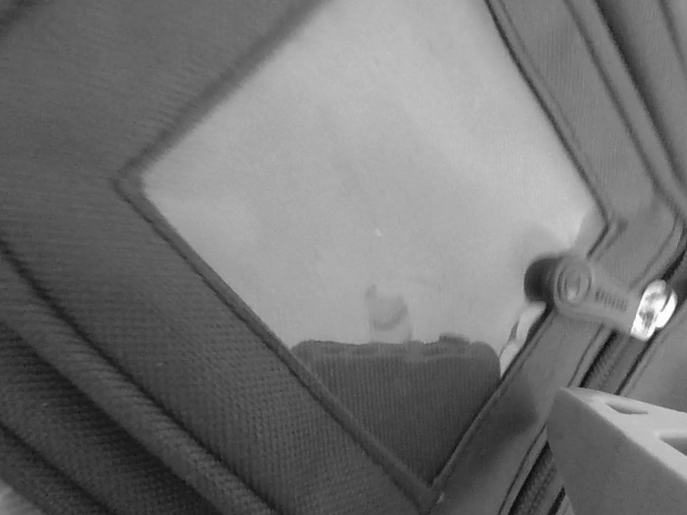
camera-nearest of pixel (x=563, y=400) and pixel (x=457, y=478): pixel (x=563, y=400)
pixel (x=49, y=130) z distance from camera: 2.8 in
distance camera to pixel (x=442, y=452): 4.3 in
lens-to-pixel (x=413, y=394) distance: 4.2 in
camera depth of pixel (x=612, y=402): 3.3 in
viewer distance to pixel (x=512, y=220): 4.6 in
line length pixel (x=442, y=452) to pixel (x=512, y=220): 2.5 in
